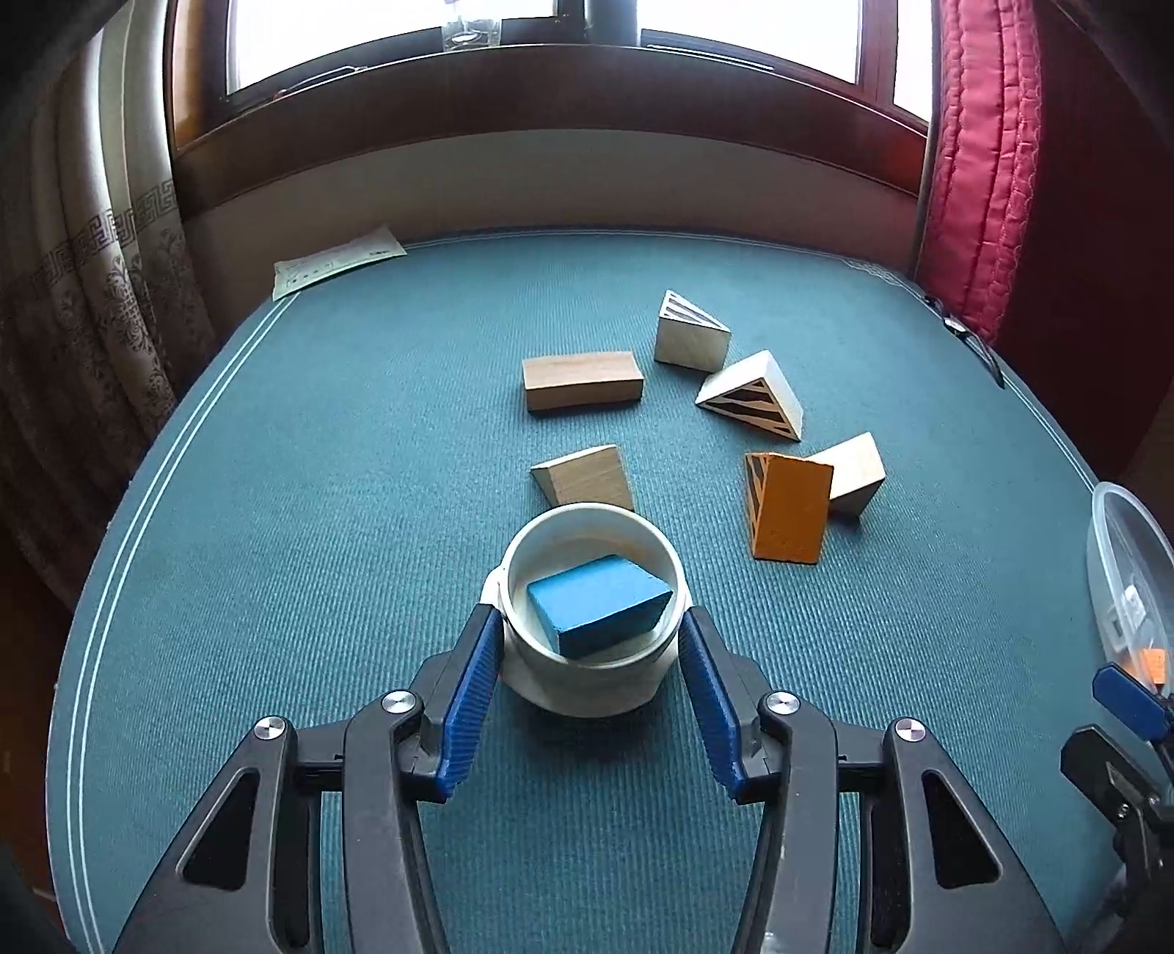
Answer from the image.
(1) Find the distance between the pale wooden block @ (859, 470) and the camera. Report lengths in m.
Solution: about 0.173 meters
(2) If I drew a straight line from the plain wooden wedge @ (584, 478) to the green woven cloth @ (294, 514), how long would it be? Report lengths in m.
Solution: about 0.132 meters
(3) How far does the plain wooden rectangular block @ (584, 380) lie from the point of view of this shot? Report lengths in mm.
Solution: about 217 millimeters
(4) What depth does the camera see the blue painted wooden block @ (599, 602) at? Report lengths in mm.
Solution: about 110 millimeters
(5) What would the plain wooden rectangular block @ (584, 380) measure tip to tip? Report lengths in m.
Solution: about 0.060 meters
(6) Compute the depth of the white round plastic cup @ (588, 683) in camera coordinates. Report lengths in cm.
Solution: about 10.8 centimeters
